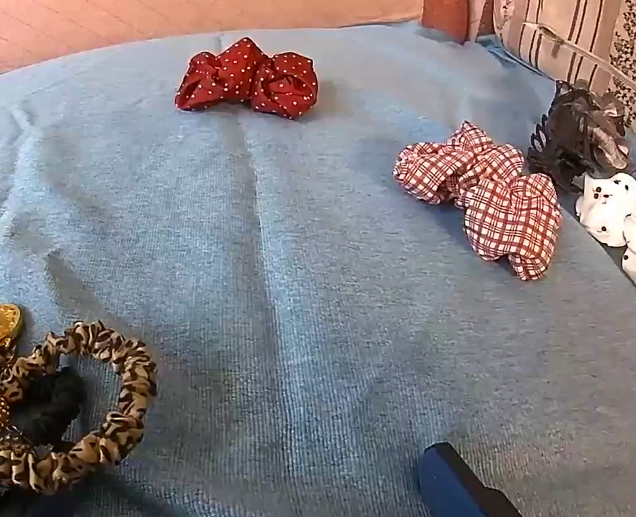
the spot at x=302, y=14 z distance from camera	47.6 cm.
the spot at x=243, y=397/the spot at x=232, y=106 farther from lens	The spot at x=232, y=106.
depth to the spot at x=180, y=112	24.2 cm.
